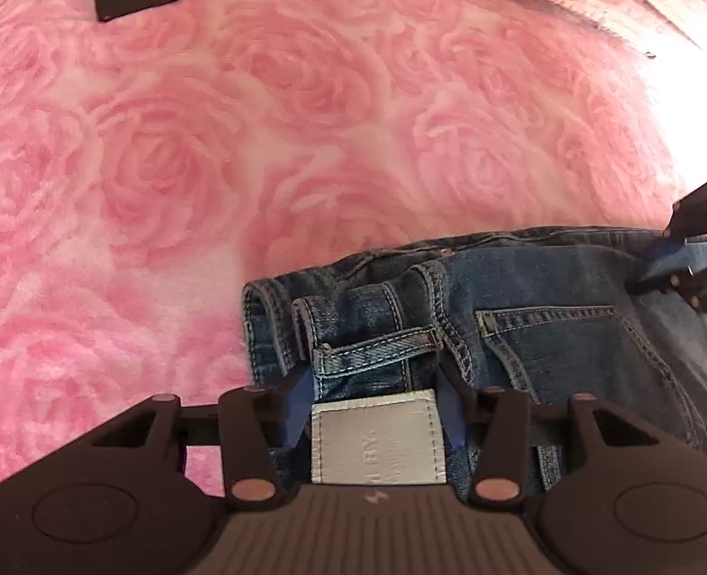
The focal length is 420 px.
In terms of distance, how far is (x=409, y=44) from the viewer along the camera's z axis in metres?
0.293

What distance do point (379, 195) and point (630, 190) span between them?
29.1cm

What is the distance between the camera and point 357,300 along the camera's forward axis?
0.627 feet

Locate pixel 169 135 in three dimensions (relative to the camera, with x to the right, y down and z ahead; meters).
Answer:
(-0.105, -0.085, 0.204)

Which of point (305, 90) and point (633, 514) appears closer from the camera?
point (633, 514)

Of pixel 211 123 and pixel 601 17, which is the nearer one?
pixel 211 123

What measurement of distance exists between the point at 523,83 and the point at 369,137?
0.197 meters

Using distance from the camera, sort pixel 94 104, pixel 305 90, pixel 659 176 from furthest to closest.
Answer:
pixel 659 176
pixel 305 90
pixel 94 104

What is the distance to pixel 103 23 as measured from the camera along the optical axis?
0.210 meters

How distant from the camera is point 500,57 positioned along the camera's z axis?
33.4cm

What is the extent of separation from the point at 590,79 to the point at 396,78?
298 millimetres

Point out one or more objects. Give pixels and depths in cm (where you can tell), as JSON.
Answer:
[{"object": "pink rose-patterned plush blanket", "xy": [216, 148], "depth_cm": 21.1}, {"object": "white waistband label", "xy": [378, 443]}]

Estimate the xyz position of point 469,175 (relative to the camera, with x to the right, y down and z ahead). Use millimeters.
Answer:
(78, -76, 265)

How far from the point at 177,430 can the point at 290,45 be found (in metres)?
0.264

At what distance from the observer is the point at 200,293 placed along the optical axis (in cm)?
18.5

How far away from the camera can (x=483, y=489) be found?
6.1 centimetres

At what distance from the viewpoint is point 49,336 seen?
15.3cm

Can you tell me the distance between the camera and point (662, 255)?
293 mm
